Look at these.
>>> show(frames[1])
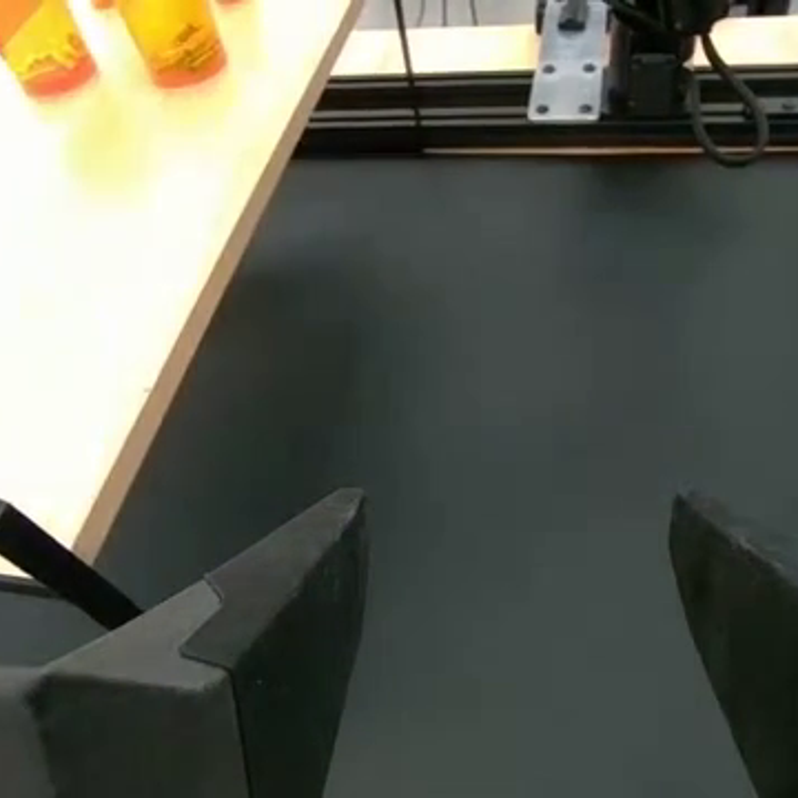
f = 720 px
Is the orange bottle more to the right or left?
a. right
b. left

b

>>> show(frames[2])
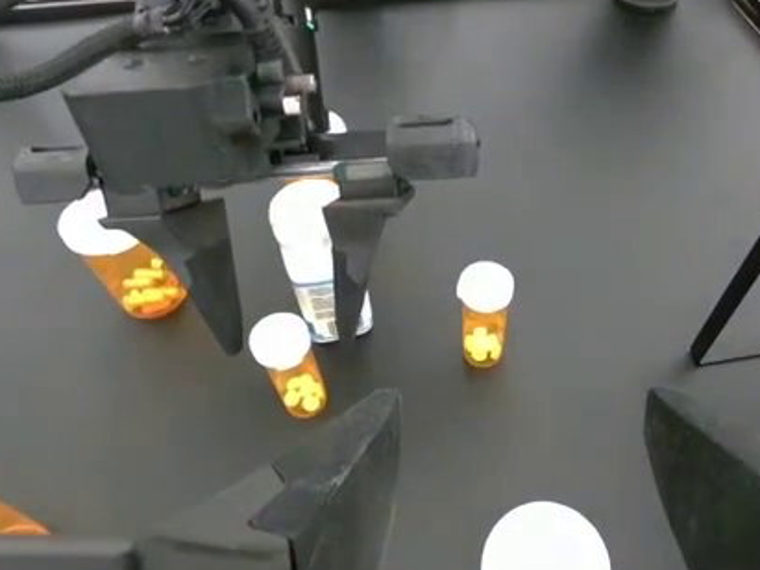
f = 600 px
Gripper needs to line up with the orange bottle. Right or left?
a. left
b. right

b

